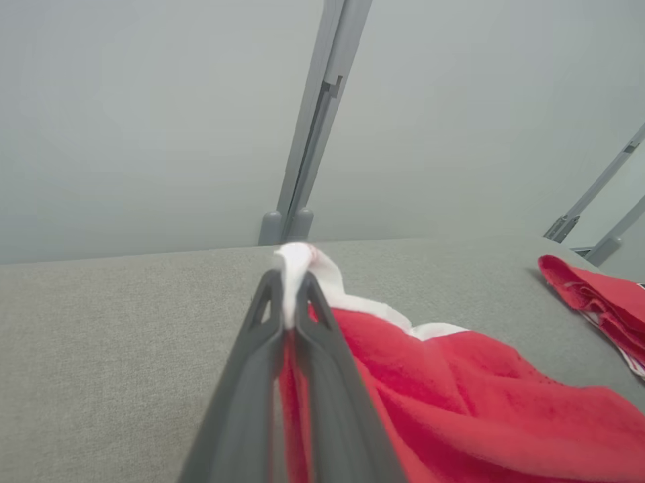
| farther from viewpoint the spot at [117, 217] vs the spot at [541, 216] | The spot at [541, 216] |
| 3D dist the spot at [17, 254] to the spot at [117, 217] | 166 millimeters |
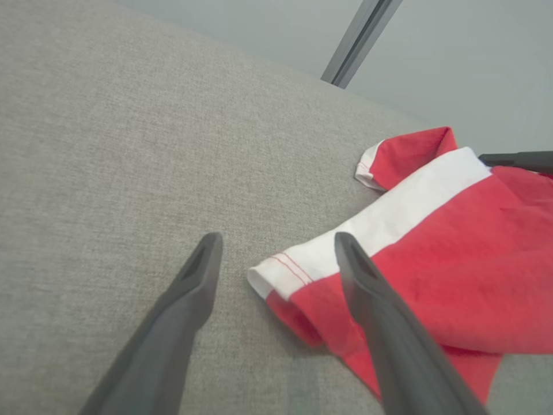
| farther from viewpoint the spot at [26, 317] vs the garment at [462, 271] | The garment at [462, 271] |
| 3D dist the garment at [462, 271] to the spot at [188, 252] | 126 millimeters |
